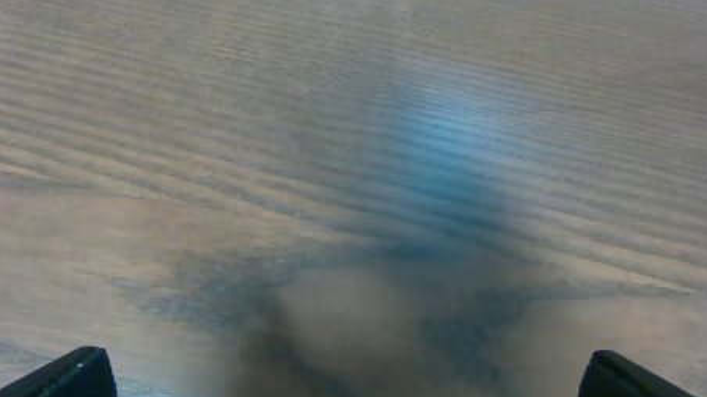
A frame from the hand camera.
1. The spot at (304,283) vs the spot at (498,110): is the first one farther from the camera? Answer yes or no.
no
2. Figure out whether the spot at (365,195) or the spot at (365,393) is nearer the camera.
the spot at (365,393)
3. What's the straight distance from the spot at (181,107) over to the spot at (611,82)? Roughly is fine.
approx. 21 centimetres
